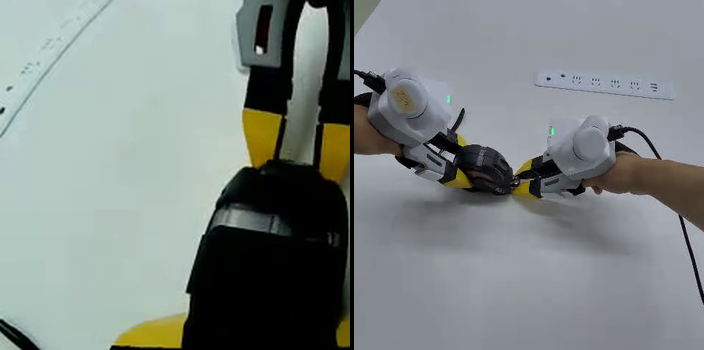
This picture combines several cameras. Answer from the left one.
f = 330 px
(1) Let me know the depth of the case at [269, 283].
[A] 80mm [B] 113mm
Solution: A
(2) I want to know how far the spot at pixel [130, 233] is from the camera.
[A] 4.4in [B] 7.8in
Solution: B
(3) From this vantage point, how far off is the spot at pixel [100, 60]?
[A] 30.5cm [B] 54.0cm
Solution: A
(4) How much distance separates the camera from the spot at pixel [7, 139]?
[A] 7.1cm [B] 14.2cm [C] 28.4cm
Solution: C
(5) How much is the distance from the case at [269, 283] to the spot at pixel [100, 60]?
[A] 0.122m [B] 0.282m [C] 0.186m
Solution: B
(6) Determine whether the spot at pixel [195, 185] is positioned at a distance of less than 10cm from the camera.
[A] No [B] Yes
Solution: A
